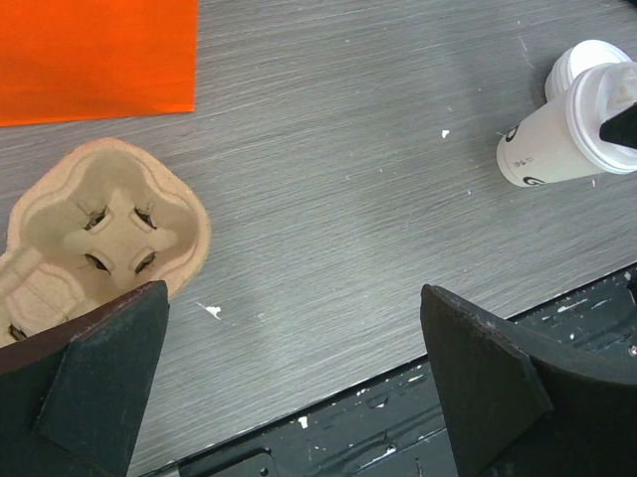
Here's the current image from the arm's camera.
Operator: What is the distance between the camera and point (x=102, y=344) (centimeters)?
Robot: 9.7
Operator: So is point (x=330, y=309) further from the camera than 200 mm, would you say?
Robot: Yes
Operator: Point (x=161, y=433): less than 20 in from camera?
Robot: Yes
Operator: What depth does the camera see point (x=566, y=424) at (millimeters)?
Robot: 70
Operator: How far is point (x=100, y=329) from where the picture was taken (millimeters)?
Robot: 97
